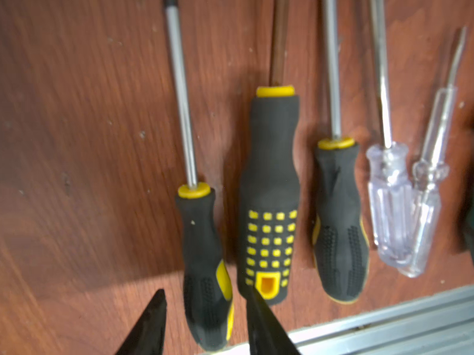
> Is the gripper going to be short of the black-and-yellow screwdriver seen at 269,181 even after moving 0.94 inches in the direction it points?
No.
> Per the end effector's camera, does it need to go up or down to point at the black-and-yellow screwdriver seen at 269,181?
The gripper, to aim squarely at the black-and-yellow screwdriver seen at 269,181, must move in the image up.
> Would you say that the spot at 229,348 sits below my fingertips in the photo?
Yes.
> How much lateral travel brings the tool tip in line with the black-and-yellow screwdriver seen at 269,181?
Lining my fingers up with the black-and-yellow screwdriver seen at 269,181 takes a sideways move of 1.0 inches right.
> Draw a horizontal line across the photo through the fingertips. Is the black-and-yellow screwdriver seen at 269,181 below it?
No.
